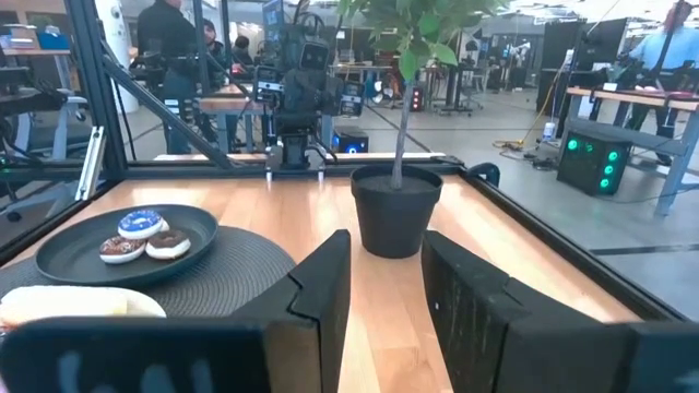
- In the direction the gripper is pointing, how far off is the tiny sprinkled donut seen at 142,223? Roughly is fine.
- 31 cm.
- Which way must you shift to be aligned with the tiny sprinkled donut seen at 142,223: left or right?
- Left.
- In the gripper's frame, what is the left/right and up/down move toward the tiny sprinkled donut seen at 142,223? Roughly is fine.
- 27 cm to the left and 13 cm down.
